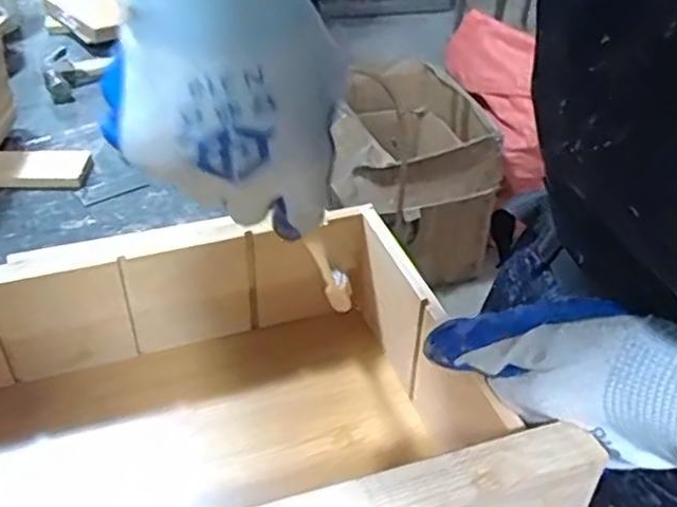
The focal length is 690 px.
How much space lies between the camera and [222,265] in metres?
0.417

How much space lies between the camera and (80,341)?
40.5 centimetres

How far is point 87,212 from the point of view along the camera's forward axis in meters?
0.597

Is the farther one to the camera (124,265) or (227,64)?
(124,265)

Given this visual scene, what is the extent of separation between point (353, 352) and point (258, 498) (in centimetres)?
11.3

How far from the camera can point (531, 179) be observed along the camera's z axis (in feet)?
5.654

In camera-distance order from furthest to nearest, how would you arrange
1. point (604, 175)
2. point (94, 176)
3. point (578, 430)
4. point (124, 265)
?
point (94, 176) → point (124, 265) → point (578, 430) → point (604, 175)

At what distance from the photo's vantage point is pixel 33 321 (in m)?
0.388

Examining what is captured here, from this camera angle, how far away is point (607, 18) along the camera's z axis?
0.212 meters

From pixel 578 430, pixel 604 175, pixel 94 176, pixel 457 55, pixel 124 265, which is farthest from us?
pixel 457 55

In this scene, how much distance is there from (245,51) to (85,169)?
1.459 feet

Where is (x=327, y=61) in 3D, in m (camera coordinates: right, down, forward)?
(-0.004, -0.074, 0.265)

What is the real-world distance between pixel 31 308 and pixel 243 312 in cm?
12.8

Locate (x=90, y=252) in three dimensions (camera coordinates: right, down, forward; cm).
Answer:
(-20.2, 0.0, 55.1)

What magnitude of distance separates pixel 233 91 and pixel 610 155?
131mm

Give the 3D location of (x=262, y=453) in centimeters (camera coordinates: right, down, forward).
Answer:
(-4.2, 11.1, 38.0)

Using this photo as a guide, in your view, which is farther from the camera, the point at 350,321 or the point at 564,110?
the point at 350,321

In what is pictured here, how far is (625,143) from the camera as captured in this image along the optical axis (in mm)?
218

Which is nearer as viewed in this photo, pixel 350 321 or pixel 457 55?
pixel 350 321

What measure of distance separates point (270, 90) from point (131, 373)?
239mm

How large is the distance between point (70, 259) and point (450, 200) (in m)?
1.178

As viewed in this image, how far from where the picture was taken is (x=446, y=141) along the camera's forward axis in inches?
77.87

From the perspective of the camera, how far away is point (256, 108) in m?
0.254
